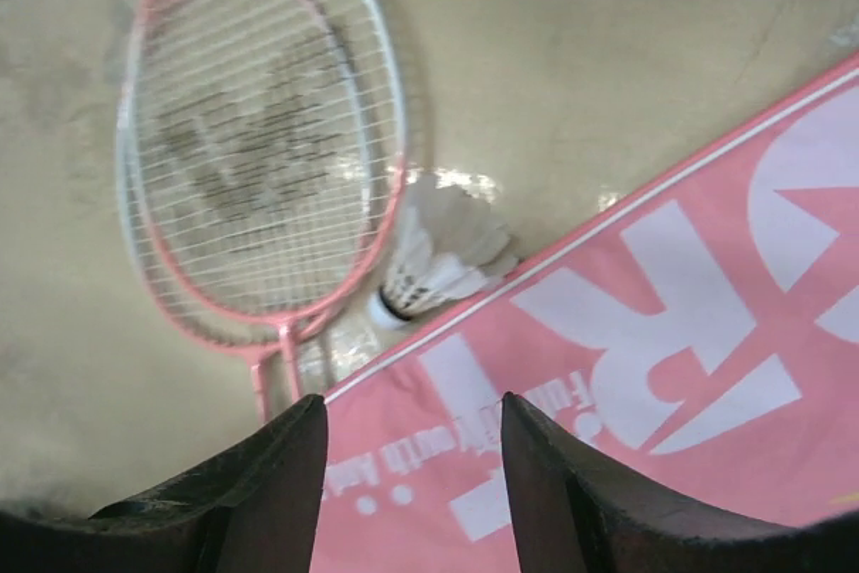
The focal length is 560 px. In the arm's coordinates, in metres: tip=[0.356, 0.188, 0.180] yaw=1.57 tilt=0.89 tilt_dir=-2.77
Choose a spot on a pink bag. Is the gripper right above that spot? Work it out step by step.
Pink bag: at (683, 331)
Spot straight below the gripper: (528, 357)
Error right in the image ≈ 0.070 m
Error up in the image ≈ 0.014 m
Image right, in the arm's axes = (cos(yaw), sin(yaw)) = (cos(1.57), sin(1.57)) = (0.001, 1.000)
Image up, in the arm's axes = (-sin(yaw), cos(yaw)) = (-1.000, 0.001)
Move = error right * image right + error up * image up = 0.070 * (0.001, 1.000) + 0.014 * (-1.000, 0.001) = (-0.014, 0.070) m
Goal = tip + move = (0.356, 0.188) + (-0.014, 0.070) = (0.342, 0.258) m
Length of the move = sqrt((-0.014)^2 + 0.070^2) = 0.071 m
Lined up (within 0.02 m)? 0.071 >= 0.02, so no
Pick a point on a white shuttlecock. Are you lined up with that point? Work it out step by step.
White shuttlecock: at (451, 256)
Spot straight below the gripper: (528, 357)
Error right in the image ≈ -0.027 m
Error up in the image ≈ 0.047 m
Image right, in the arm's axes = (cos(yaw), sin(yaw)) = (cos(1.57), sin(1.57)) = (0.001, 1.000)
Image up, in the arm's axes = (-sin(yaw), cos(yaw)) = (-1.000, 0.001)
Move = error right * image right + error up * image up = -0.027 * (0.001, 1.000) + 0.047 * (-1.000, 0.001) = (-0.047, -0.027) m
Goal = tip + move = (0.356, 0.188) + (-0.047, -0.027) = (0.309, 0.161) m
Length of the move = sqrt((-0.047)^2 + (-0.027)^2) = 0.054 m
Lined up (within 0.02 m)? 0.054 >= 0.02, so no
